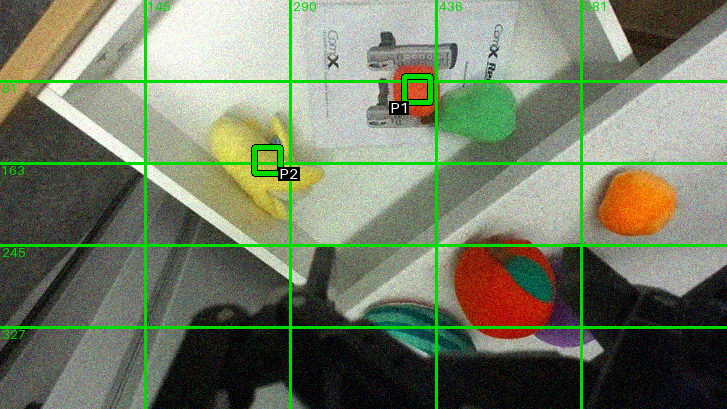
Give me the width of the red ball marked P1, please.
0.048 m
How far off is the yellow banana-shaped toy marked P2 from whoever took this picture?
0.427 m
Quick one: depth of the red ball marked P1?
0.413 m
